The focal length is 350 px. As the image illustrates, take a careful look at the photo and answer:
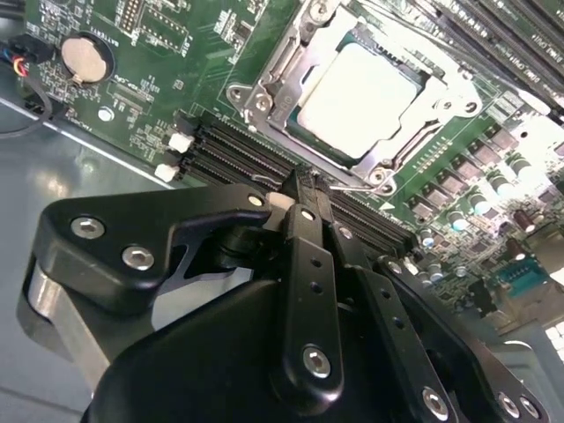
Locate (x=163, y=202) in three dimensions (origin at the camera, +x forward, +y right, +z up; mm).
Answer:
(89, -30, 2)

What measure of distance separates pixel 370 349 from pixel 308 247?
0.03 meters

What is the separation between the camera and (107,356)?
6.1 cm

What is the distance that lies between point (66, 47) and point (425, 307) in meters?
0.18

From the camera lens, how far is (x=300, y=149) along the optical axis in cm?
18.0

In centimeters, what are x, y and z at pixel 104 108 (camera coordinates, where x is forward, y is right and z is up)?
(17.6, -8.9, 5.1)

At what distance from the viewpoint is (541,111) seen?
6.15 inches

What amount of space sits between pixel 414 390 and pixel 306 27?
0.13 m

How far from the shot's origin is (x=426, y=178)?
0.610ft

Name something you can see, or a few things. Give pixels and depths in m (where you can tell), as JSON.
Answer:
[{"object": "thin wire locking lever", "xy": [359, 189]}, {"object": "cpu cover", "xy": [284, 100], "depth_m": 0.159}, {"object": "coin battery", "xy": [85, 57], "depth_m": 0.156}]

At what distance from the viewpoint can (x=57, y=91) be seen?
0.568ft

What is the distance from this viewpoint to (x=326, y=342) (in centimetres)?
6.8

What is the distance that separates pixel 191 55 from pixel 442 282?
20.6 cm

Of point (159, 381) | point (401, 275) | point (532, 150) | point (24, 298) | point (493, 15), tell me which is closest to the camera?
point (159, 381)

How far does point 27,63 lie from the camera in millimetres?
154

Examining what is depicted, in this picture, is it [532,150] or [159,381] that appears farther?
[532,150]

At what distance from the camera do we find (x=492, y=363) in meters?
0.09

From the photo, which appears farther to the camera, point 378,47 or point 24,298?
point 378,47
